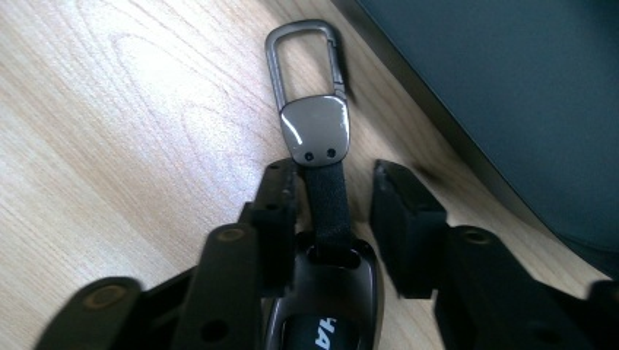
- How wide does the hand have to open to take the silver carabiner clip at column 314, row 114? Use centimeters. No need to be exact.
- 2 centimeters
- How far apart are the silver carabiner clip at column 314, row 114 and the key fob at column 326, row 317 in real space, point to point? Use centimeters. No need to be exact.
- 6 centimeters
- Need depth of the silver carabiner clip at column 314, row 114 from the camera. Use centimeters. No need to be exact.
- 8 centimeters
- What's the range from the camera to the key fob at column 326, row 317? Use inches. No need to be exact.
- 3 inches
